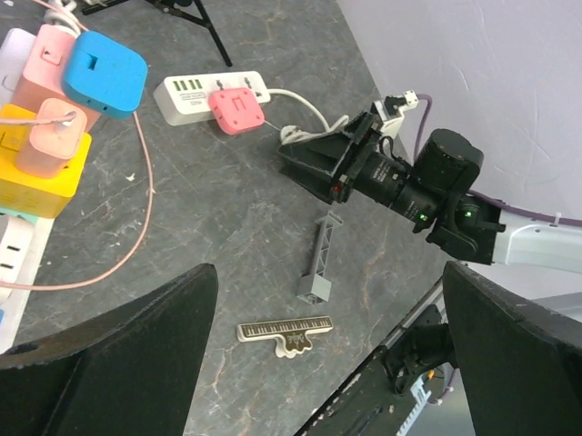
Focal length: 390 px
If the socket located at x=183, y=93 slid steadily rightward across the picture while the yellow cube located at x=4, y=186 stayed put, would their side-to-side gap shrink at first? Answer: No.
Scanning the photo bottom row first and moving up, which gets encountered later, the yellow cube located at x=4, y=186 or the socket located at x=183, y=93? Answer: The socket.
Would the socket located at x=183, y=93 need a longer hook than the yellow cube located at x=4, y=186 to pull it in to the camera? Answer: Yes.
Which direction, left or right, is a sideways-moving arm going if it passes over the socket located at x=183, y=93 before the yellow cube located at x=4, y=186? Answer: Left.
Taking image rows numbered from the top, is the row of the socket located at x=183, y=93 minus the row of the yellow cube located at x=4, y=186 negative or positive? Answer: Negative.
